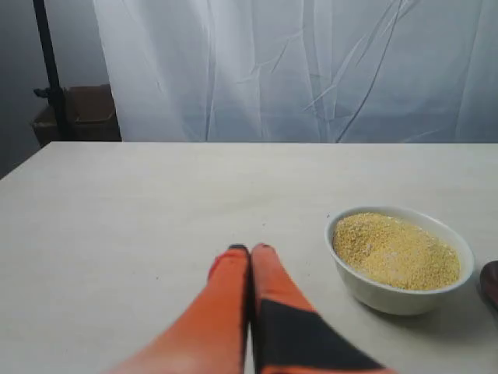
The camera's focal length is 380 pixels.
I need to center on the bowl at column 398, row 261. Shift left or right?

right

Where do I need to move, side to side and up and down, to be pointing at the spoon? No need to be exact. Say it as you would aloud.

two hundred twenty-three millimetres right, one hundred fifty-four millimetres down

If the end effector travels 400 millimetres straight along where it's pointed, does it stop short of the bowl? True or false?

false

